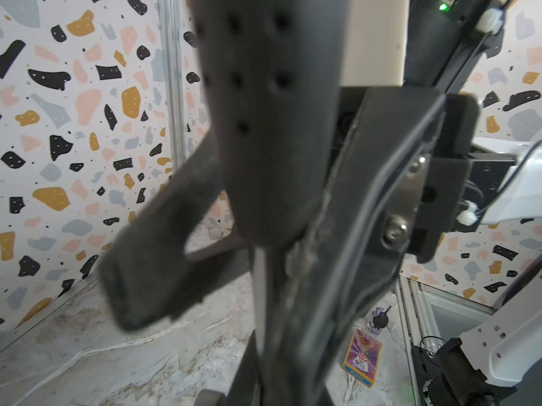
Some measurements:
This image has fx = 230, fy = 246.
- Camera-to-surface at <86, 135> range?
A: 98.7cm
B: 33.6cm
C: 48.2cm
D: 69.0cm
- C
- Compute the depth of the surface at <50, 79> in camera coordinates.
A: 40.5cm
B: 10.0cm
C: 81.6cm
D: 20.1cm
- A
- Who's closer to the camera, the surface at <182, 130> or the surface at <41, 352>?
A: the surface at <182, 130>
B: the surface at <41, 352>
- B
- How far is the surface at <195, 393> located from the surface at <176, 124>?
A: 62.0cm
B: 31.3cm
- A
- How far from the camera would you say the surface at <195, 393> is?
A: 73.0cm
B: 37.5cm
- B
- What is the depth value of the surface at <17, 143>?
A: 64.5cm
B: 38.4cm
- B
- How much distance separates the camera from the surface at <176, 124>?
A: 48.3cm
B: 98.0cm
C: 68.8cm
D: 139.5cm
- C
